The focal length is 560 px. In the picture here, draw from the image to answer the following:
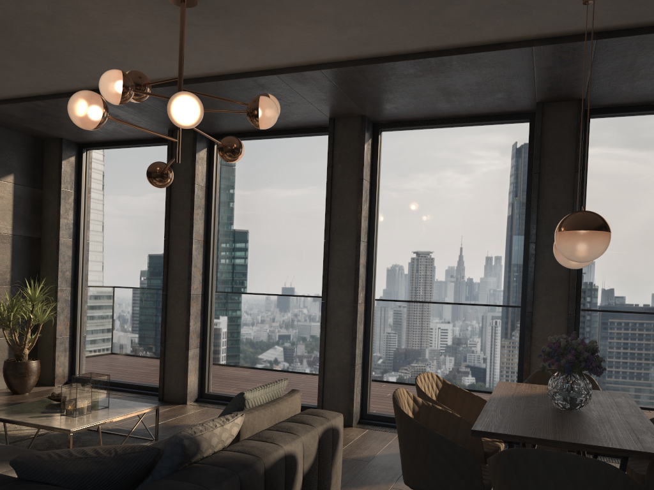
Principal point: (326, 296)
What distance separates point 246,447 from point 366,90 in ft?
10.8

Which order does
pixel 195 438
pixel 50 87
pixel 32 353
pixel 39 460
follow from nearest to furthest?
1. pixel 39 460
2. pixel 195 438
3. pixel 50 87
4. pixel 32 353

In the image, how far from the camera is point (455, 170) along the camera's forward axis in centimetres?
539

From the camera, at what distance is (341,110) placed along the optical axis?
17.3 feet

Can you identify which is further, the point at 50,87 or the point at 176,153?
the point at 50,87

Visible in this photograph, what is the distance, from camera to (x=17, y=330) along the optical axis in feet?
20.7

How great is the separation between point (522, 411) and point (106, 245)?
5.64 meters

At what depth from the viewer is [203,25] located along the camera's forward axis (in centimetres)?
375

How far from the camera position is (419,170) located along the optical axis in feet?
18.1

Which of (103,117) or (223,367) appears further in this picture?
(223,367)

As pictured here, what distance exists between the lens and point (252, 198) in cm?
619

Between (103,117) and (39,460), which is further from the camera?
(103,117)

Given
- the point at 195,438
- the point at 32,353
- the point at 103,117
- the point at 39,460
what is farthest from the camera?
the point at 32,353

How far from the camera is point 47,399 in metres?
4.70

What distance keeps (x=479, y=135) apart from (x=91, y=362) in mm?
5238

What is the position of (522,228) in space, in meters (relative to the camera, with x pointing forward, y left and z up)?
(5.17, -1.79, 0.63)

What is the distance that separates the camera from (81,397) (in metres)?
4.16

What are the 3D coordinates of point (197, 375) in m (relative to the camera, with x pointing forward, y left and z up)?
(6.30, 1.45, -0.88)

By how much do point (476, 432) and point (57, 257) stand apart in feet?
19.6

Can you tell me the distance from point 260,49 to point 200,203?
244 cm

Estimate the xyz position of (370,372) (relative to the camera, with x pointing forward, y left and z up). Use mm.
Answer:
(5702, -436, -772)

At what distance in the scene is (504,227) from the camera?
523cm

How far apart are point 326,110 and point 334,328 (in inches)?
81.8
